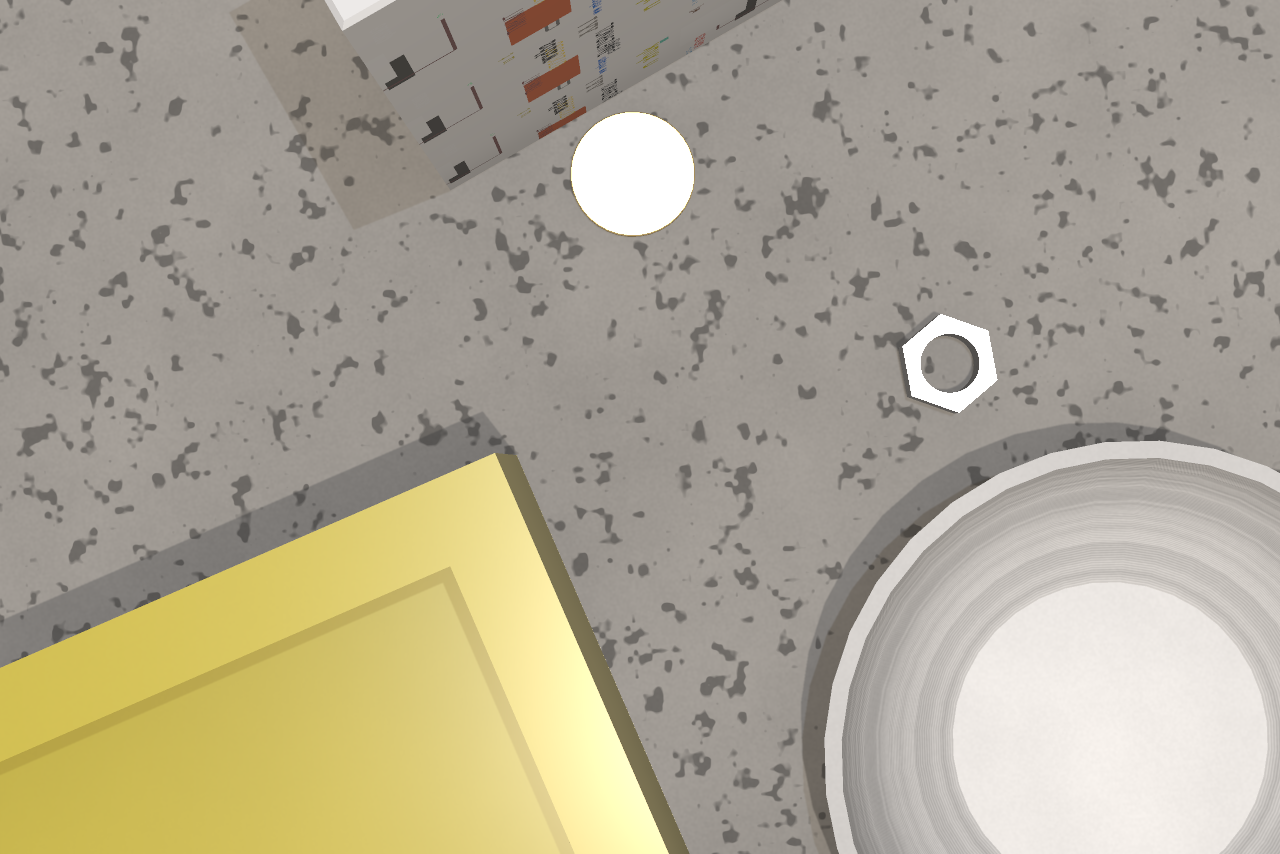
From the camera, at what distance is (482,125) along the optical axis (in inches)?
17.41

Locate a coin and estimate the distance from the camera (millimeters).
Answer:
(632, 174), 494 millimeters

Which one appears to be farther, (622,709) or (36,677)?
(622,709)

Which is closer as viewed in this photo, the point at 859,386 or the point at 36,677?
the point at 36,677

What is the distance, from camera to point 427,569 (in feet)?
1.38

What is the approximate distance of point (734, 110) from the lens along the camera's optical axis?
497 mm

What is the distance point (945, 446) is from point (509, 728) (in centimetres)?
9.7

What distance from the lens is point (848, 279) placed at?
1.628 ft

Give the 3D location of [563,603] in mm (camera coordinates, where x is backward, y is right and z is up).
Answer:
(-430, -12, -29)

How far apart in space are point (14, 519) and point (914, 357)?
0.17 meters

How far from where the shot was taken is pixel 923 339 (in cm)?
48.7

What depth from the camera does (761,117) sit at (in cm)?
49.7

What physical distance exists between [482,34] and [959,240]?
15.6 centimetres

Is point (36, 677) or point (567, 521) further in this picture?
point (567, 521)

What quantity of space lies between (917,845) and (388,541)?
4.86 inches

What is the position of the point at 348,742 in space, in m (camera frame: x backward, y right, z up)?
(-0.492, -0.054, -0.059)

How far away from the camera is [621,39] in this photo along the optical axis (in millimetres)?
436

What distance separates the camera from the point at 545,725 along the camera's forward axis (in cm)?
42.0
